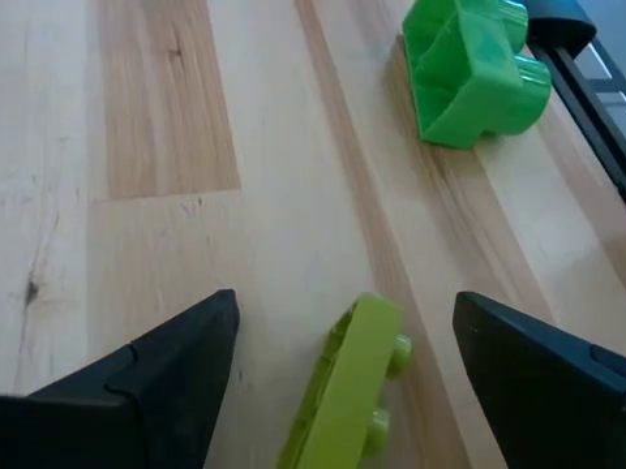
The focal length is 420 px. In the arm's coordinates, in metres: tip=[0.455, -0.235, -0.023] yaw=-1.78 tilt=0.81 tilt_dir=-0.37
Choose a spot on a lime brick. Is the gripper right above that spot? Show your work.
Lime brick: pixel (350, 383)
Where the gripper would land: (352, 312)
Offset right in the image ≈ -0.005 m
Offset up in the image ≈ -0.019 m
Image right, in the arm's axes = (cos(yaw), sin(yaw)) = (cos(-1.78), sin(-1.78)) = (-0.208, -0.978)
Image up, in the arm's axes = (-sin(yaw), cos(yaw)) = (0.978, -0.208)
Move = offset right * image right + offset up * image up = -0.005 * (-0.208, -0.978) + (-0.019) * (0.978, -0.208) = (-0.018, 0.009) m
Target = tip + move = (0.455, -0.235) + (-0.018, 0.009) = (0.437, -0.226) m
Distance to move = sqrt((-0.018)^2 + 0.009^2) = 0.02012 m
Lined up (within 0.02 m)? 0.02012 >= 0.02, so no
